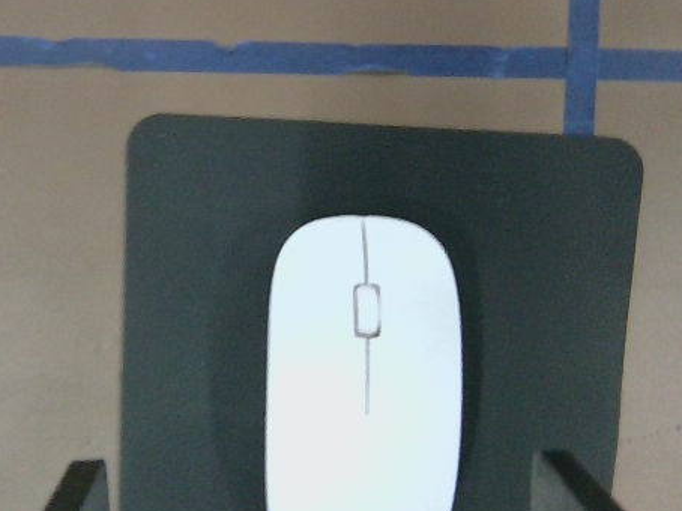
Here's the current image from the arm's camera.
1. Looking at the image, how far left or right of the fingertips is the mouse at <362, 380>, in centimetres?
Right: 1.6 centimetres
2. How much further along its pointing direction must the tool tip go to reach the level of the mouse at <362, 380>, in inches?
About 1.6 inches
